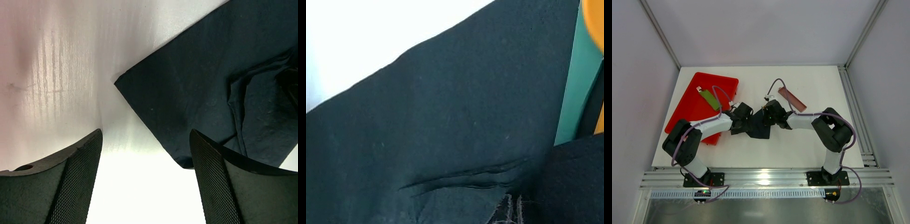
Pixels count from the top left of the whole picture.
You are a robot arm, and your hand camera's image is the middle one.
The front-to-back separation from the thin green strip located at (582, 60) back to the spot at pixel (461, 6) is 28 mm.
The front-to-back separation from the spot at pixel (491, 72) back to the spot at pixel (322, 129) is 45 mm.
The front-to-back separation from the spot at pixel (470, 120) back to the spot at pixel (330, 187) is 39 mm.
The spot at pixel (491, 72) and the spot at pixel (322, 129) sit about 89 mm from each other.
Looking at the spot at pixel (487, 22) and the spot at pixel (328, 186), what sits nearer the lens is the spot at pixel (487, 22).
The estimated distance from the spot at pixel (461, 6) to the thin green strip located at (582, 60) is 53 mm.
